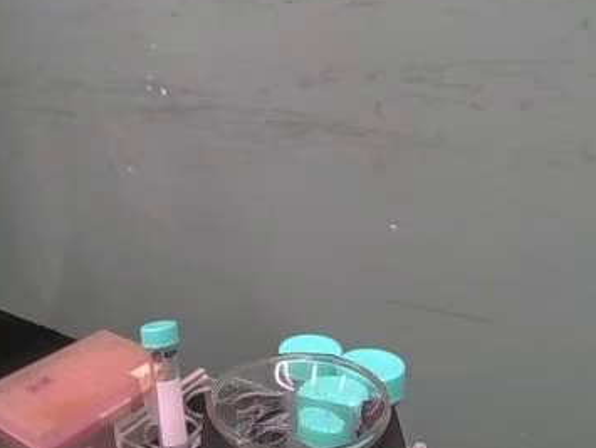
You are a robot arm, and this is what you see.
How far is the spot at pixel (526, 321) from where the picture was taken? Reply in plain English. Around 27 inches.
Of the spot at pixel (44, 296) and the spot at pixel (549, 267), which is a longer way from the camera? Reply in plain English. The spot at pixel (44, 296) is further away.
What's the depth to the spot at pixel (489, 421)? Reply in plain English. Looks like 29 inches.
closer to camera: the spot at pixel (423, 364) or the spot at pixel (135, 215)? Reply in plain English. The spot at pixel (423, 364), it seems.
